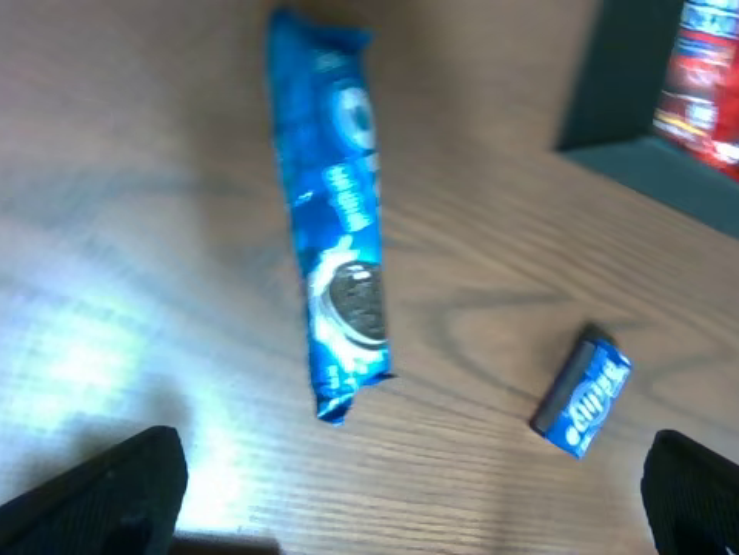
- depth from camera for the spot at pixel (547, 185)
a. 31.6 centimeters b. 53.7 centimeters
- a
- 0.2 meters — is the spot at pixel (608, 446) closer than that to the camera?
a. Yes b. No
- b
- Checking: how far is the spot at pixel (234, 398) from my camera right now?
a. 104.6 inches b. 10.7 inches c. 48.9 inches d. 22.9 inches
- b
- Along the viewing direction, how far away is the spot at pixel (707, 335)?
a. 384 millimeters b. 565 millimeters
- a
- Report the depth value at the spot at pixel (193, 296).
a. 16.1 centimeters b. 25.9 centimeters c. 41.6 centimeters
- b
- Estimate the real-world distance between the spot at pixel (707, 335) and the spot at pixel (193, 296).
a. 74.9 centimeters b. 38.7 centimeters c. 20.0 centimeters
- b
